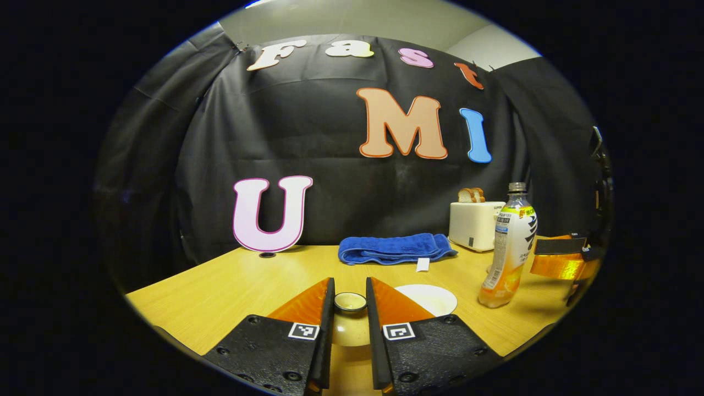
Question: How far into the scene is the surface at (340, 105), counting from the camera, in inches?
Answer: Close to 22.7 in.

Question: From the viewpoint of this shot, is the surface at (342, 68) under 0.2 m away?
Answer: no

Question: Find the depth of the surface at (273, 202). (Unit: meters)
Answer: The camera is 0.624 m from the surface at (273, 202).

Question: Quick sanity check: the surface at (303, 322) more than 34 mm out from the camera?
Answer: yes

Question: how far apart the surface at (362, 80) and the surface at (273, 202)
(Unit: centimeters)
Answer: Somewhere around 66.8 cm.

